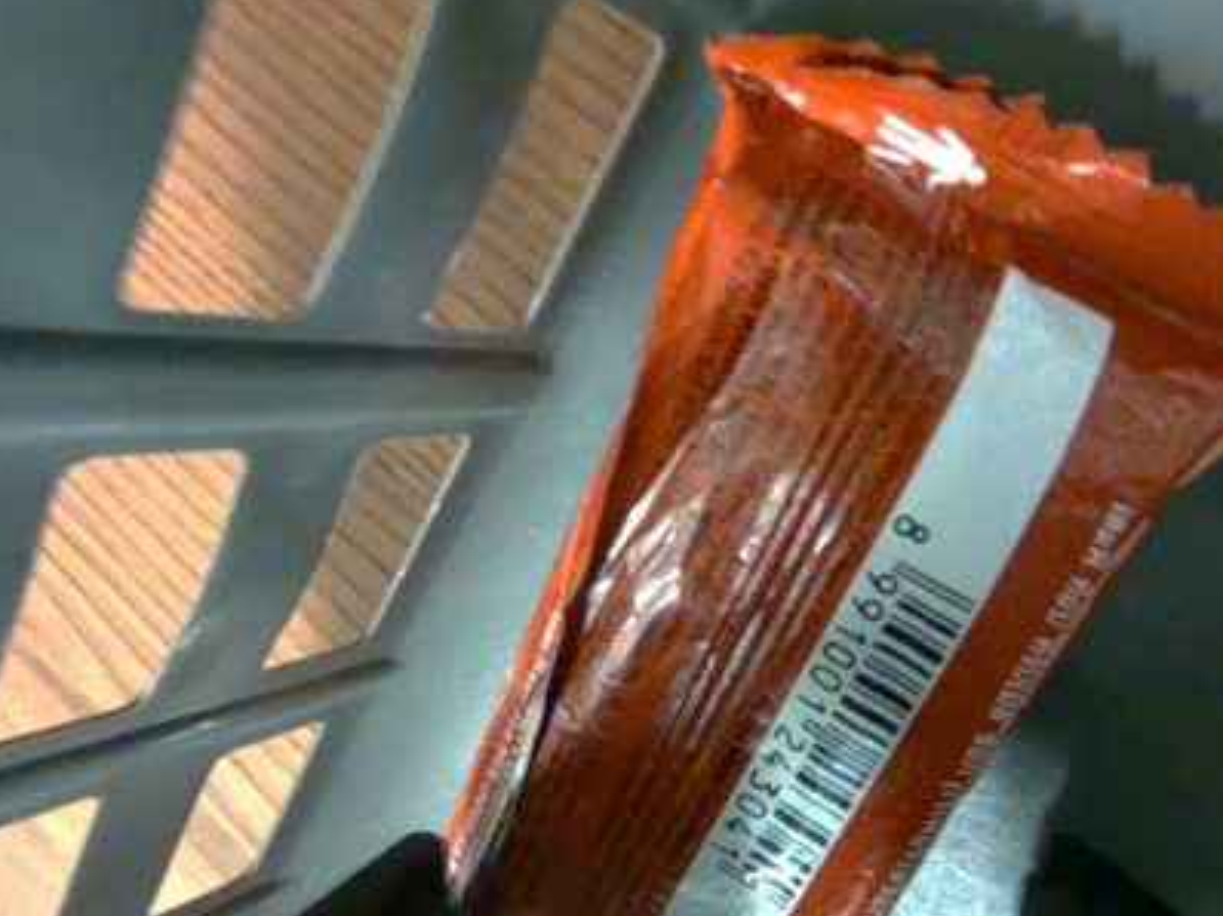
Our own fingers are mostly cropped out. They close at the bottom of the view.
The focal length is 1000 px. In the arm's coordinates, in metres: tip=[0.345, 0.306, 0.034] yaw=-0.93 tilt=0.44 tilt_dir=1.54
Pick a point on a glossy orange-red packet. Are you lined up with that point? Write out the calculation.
Glossy orange-red packet: pixel (975, 339)
Going straight down, the gripper lands at: (723, 889)
Error right in the picture ≈ 0.021 m
Error up in the picture ≈ 0.052 m
Picture right, in the arm's axes = (cos(yaw), sin(yaw)) = (cos(-0.93), sin(-0.93)) = (0.598, -0.802)
Picture up, in the arm's axes = (-sin(yaw), cos(yaw)) = (0.802, 0.598)
Move = error right × picture right + error up × picture up = 0.021 × (0.598, -0.802) + 0.052 × (0.802, 0.598) = (0.054, 0.014) m
Goal = tip + move = (0.345, 0.306) + (0.054, 0.014) = (0.399, 0.320) m
Distance to move = √(0.054² + 0.014²) = 0.056 m
Lined up (within 0.02 m)? 0.056 ≥ 0.02, so no
